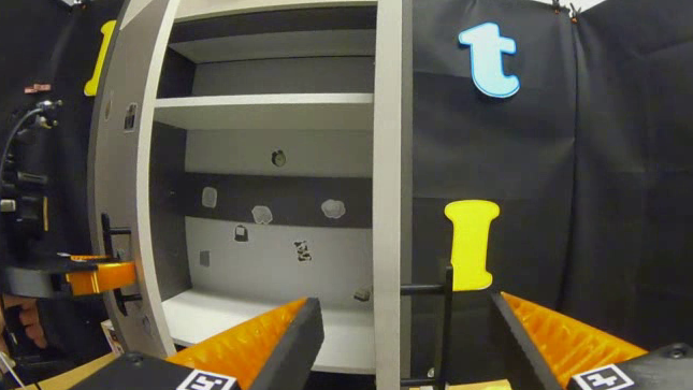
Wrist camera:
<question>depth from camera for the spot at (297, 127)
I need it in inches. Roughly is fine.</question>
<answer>It's 25 inches away.</answer>
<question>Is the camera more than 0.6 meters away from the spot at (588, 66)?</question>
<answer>yes</answer>
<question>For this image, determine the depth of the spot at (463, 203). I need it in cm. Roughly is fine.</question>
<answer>Maybe 91 centimeters.</answer>
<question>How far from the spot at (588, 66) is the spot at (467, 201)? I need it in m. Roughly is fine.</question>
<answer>It comes to 0.64 meters.</answer>
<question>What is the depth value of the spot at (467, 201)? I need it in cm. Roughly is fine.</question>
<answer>It's 91 centimeters away.</answer>
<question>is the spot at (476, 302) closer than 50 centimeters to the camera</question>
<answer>no</answer>
